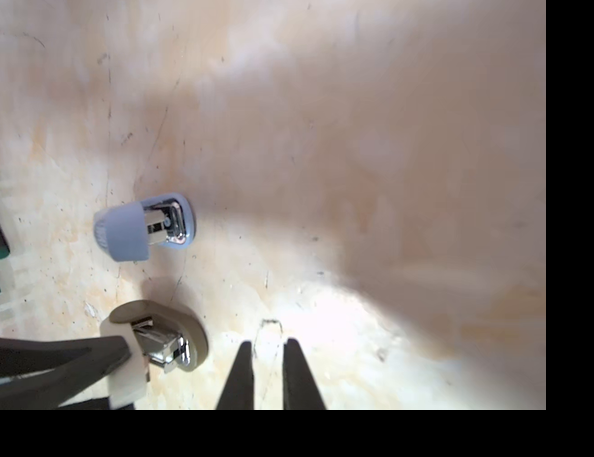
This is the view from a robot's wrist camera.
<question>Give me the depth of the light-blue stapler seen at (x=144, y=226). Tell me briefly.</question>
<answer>138 mm or so.</answer>
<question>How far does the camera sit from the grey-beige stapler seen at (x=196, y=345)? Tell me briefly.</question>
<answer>Maybe 170 mm.</answer>
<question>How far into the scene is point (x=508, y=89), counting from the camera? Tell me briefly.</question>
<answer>I'd estimate 77 mm.</answer>
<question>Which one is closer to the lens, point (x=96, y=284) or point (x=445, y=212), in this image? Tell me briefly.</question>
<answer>Point (x=445, y=212) is closest.</answer>
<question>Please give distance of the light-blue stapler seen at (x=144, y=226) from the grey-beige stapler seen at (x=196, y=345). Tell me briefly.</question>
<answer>About 72 mm, straight-line.</answer>
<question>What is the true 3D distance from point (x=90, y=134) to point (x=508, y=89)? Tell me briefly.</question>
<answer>Just about 234 mm.</answer>
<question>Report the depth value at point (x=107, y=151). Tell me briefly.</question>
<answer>Somewhere near 203 mm.</answer>
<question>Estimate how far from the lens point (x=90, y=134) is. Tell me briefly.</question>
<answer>Around 212 mm.</answer>
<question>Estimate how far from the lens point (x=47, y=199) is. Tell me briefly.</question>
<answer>I'd say 285 mm.</answer>
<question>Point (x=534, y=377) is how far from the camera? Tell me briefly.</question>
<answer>Roughly 87 mm.</answer>
